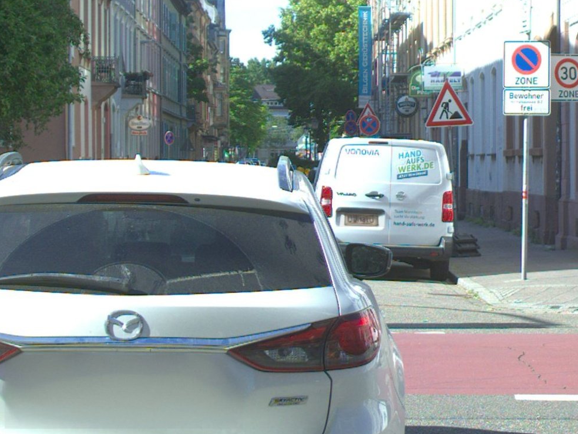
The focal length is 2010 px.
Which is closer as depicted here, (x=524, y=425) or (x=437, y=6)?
(x=524, y=425)

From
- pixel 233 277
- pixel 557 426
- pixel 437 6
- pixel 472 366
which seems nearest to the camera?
pixel 233 277

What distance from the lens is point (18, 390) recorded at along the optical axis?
19.6 ft

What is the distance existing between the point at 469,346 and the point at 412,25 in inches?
2368

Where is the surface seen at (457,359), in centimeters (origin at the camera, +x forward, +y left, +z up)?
(1422, -119, -100)

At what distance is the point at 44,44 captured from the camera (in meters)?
36.9

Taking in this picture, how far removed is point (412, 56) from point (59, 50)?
36.4 meters

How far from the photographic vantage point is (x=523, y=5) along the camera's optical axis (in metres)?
42.5

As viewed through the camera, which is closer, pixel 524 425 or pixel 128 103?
pixel 524 425

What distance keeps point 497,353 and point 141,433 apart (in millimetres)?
8779

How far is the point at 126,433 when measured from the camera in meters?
6.00

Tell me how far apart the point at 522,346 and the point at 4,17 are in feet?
75.0

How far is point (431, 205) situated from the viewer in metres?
26.5

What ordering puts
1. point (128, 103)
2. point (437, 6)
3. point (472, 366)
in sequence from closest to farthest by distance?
point (472, 366) < point (437, 6) < point (128, 103)

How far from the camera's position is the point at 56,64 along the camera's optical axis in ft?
122

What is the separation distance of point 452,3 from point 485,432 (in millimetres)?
52072

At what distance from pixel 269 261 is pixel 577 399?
19.6 ft

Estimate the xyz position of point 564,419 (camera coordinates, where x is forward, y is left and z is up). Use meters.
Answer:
(11.24, -1.54, -1.12)

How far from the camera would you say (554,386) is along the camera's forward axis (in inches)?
501

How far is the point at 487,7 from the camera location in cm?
5040

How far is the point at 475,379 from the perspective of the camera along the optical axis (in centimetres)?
1309

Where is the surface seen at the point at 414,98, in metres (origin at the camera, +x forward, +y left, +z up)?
(66.93, -4.19, 3.92)

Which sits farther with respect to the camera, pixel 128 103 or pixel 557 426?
pixel 128 103
